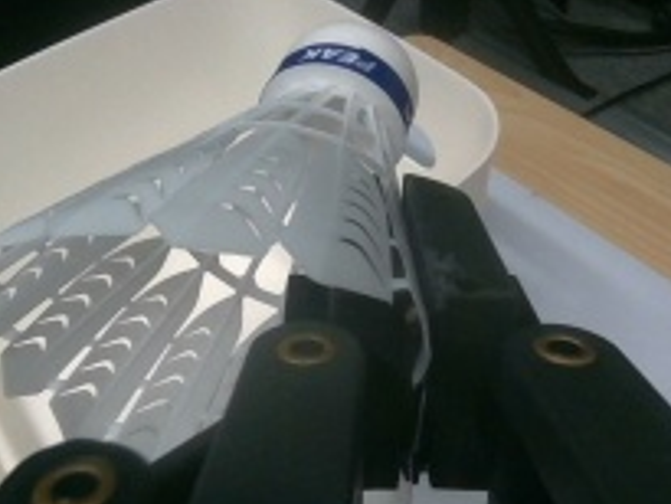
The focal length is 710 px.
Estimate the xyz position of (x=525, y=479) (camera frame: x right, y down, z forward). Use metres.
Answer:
(0.019, 0.022, 0.072)

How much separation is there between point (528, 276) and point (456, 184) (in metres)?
0.17

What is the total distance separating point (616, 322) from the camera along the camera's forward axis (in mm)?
371

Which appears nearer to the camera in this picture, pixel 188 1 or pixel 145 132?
pixel 188 1

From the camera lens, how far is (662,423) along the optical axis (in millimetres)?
63

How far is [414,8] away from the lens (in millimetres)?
1604

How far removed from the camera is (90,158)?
1.171 ft

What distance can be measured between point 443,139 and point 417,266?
8.59 inches

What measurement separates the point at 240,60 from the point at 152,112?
0.06 m

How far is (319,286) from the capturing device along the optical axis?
3.61 inches

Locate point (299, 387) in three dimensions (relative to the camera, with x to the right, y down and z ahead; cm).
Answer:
(-0.3, 1.3, 6.8)

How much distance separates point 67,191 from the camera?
35.8 cm

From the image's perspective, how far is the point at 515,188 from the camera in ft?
1.43

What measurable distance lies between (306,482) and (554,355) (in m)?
0.03

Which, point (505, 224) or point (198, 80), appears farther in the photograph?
point (505, 224)

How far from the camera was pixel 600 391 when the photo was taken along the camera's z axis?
0.220ft

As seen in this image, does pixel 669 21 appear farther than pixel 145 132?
Yes

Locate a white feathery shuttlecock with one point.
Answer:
[204, 250]
